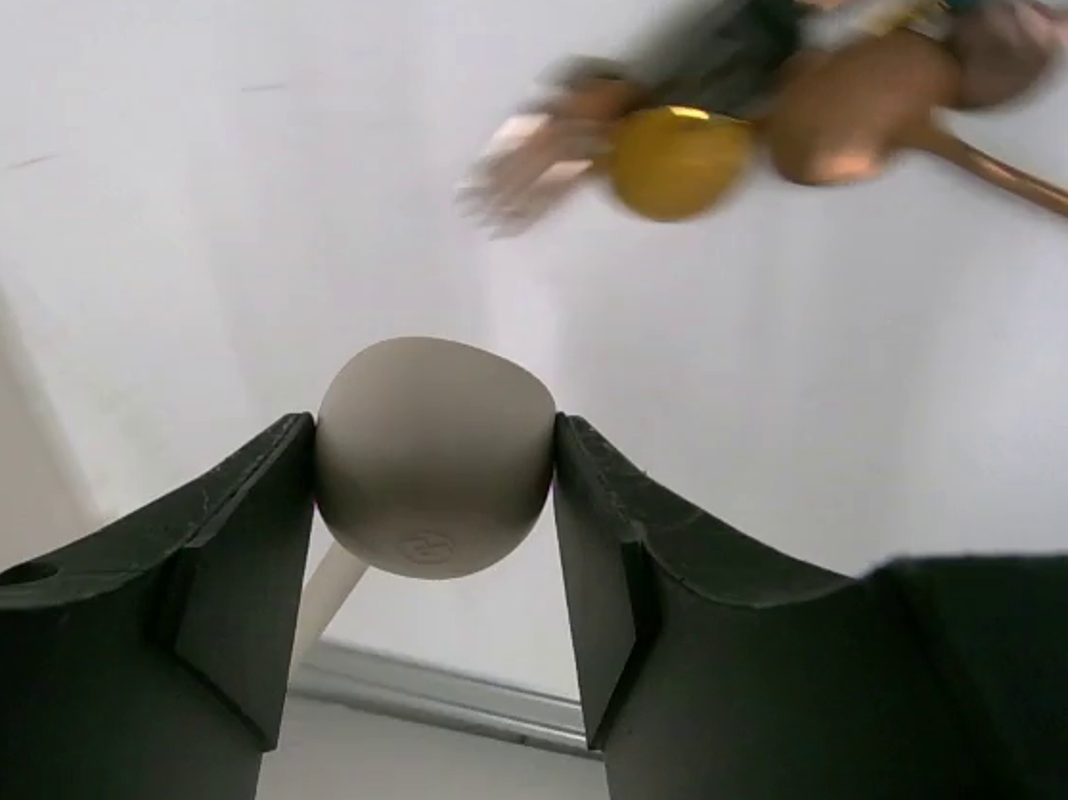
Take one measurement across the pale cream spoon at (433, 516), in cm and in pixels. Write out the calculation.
Physical span ≈ 3.8 cm
Edges: (318, 504), (533, 527)
Span in pixels = √((533 − 318)² + (527 − 504)²) = 216 px
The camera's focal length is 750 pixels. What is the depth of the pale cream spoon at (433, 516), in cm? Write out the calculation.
Distance = focal length × physical span / span in pixels = 750 × 3.8 / 216 = 13.2 cm
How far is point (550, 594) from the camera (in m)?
0.359
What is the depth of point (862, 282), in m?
0.235
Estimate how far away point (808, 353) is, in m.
0.253
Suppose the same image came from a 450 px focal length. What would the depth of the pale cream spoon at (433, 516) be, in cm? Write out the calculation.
Distance = focal length × physical span / span in pixels = 450 × 3.8 / 216 = 7.9 cm
